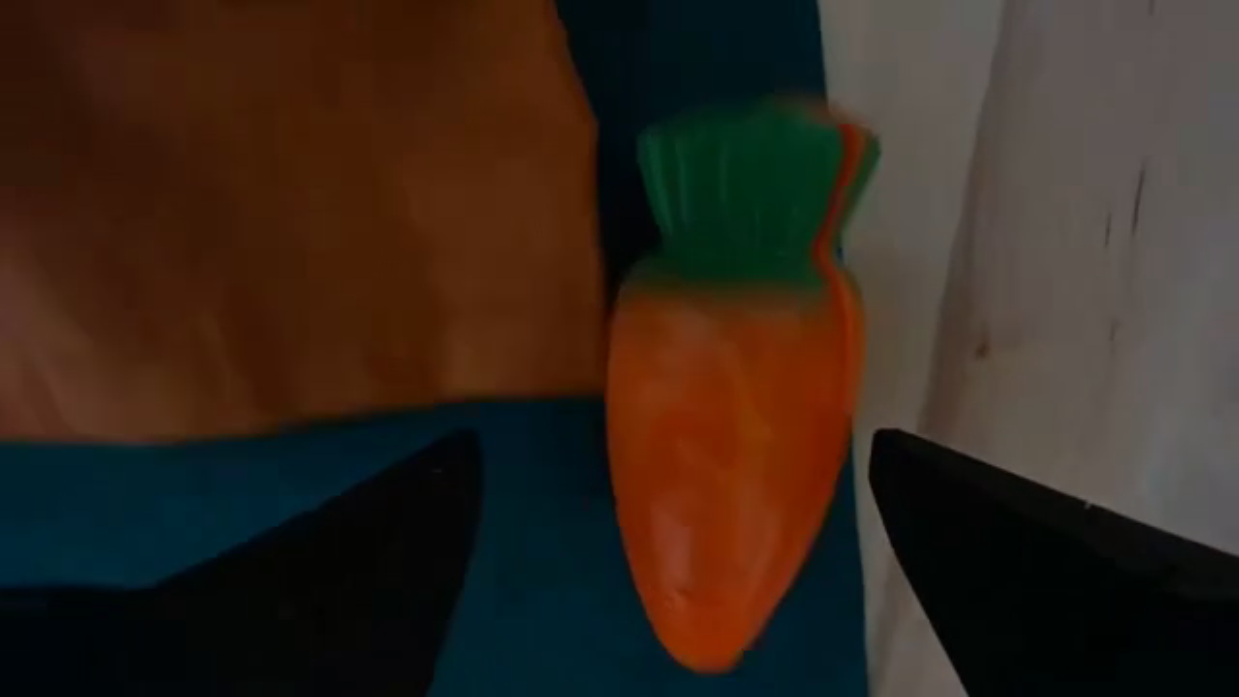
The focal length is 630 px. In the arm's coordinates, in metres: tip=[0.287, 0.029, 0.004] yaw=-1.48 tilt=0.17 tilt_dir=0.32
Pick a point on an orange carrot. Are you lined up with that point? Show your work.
Orange carrot: at (732, 465)
Going straight down, the gripper lands at: (681, 464)
Error right in the image ≈ 0.007 m
Error up in the image ≈ 0.006 m
Image right, in the arm's axes = (cos(yaw), sin(yaw)) = (cos(-1.48), sin(-1.48)) = (0.091, -0.996)
Image up, in the arm's axes = (-sin(yaw), cos(yaw)) = (0.996, 0.091)
Move = error right · image right + error up · image up = 0.007 · (0.091, -0.996) + 0.006 · (0.996, 0.091) = (0.007, -0.006) m
New position = tip + move = (0.287, 0.029) + (0.007, -0.006) = (0.294, 0.023) m
Length of the move = √(0.007² + (-0.006)²) = 0.009 m
Lined up (within 0.02 m)? 0.009 < 0.02, so yes
